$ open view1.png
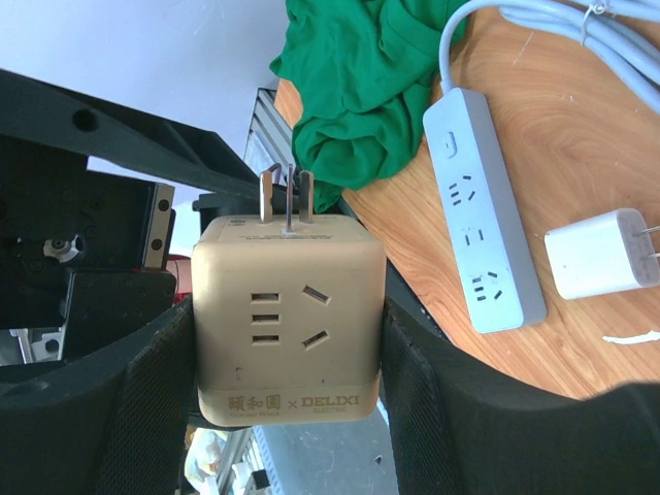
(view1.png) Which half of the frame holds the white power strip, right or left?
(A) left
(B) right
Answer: (B)
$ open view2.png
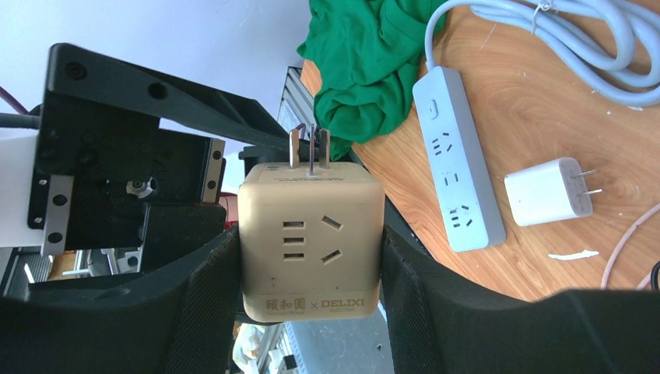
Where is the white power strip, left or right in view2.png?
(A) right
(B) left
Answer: (A)
